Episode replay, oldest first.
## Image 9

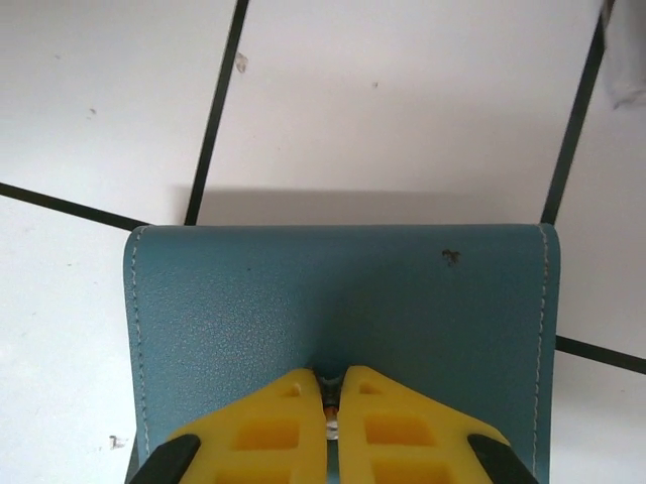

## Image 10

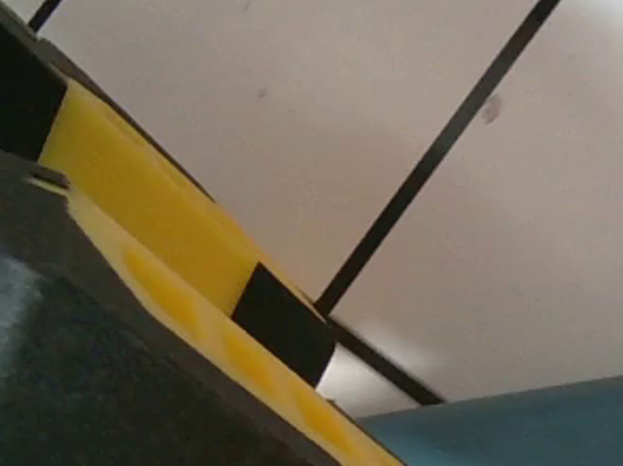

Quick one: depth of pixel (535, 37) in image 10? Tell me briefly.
About 174 mm.
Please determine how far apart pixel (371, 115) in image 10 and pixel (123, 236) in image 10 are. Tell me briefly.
About 105 mm, straight-line.
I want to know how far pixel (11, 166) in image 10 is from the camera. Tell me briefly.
I'd say 80 mm.
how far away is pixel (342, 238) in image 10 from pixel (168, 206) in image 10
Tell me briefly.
51 mm
